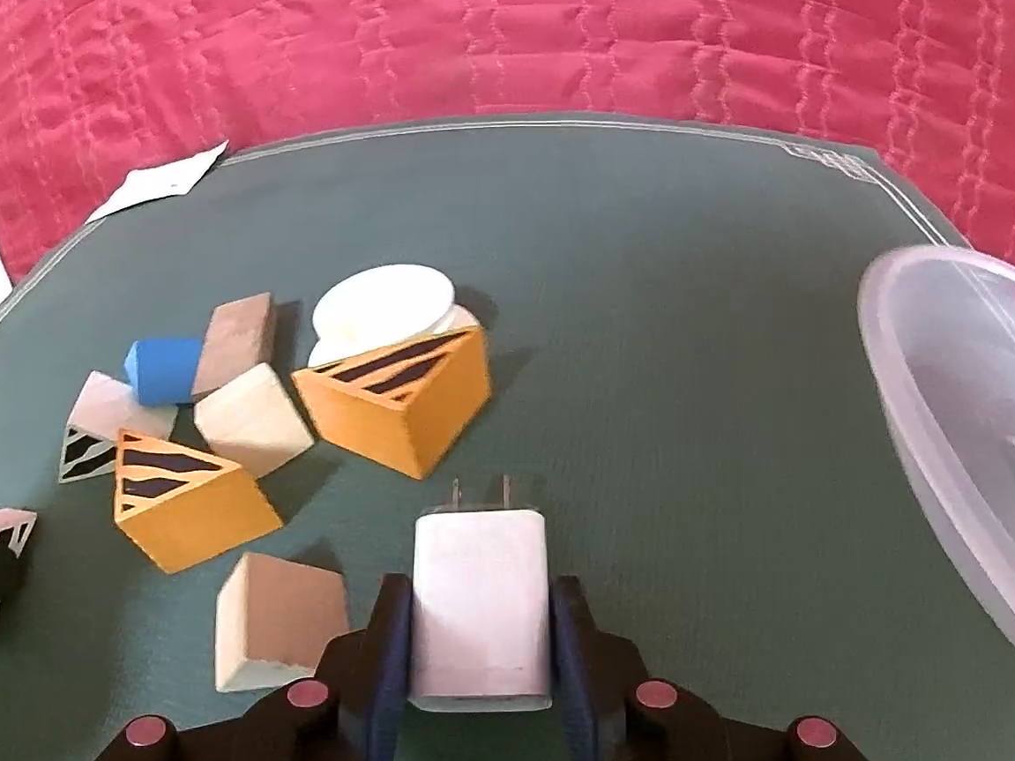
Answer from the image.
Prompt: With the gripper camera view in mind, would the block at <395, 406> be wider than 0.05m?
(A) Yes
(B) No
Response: B

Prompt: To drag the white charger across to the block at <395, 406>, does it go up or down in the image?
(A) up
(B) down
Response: A

